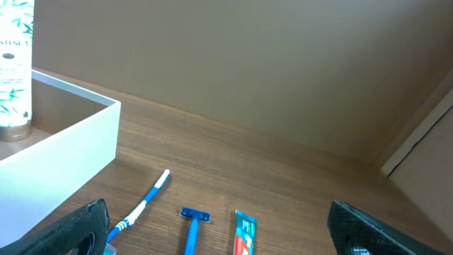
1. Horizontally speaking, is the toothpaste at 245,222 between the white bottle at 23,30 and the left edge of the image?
no
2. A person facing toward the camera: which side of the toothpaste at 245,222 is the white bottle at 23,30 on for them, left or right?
right
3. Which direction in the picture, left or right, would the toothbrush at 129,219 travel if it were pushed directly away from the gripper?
left
